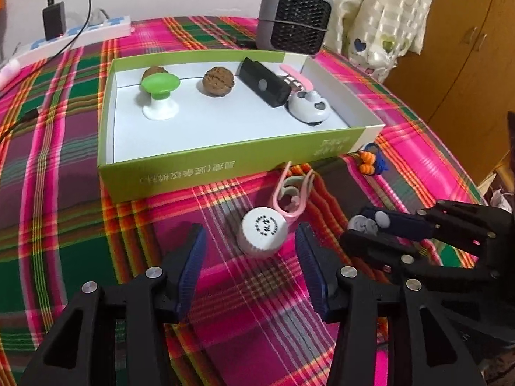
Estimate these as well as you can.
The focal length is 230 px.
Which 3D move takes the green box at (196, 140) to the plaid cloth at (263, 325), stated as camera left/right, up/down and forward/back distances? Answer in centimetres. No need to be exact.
right by 5 cm, down by 11 cm, back by 7 cm
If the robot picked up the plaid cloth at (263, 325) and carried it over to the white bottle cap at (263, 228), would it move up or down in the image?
up
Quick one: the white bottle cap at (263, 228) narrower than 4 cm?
yes
